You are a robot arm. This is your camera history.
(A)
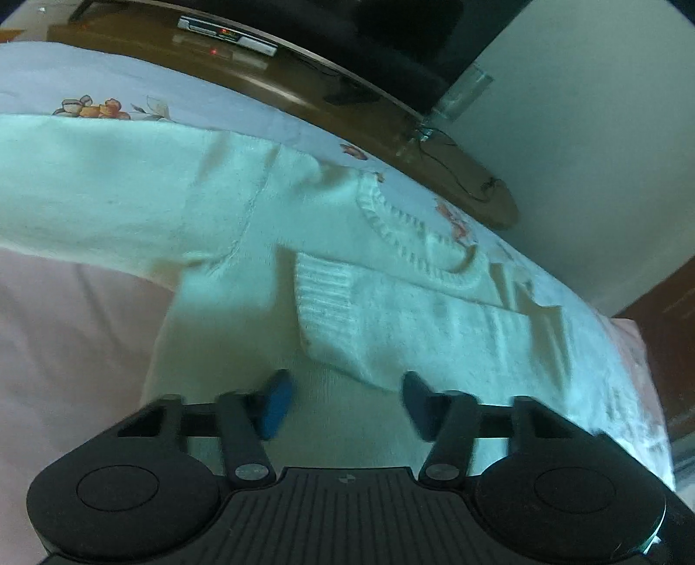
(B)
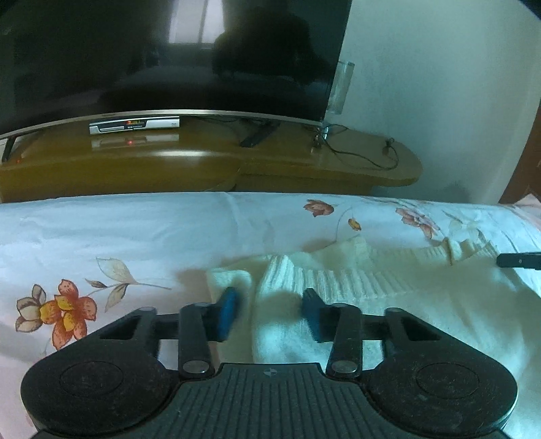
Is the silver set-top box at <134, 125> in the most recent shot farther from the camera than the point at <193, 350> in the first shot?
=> yep
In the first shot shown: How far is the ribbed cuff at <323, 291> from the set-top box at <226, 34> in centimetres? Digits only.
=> 73.4
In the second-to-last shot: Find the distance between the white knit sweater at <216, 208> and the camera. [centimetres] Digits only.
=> 16.3
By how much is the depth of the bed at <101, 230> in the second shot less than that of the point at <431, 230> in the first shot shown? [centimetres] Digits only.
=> 12.8
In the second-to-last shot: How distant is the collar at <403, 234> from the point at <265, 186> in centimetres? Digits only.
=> 12.1
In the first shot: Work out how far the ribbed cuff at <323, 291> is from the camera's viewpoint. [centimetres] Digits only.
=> 17.3
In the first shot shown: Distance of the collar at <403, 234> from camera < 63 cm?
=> yep
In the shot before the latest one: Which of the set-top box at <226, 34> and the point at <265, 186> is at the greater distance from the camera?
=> set-top box at <226, 34>
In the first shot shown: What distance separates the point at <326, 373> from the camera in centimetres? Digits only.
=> 15.0
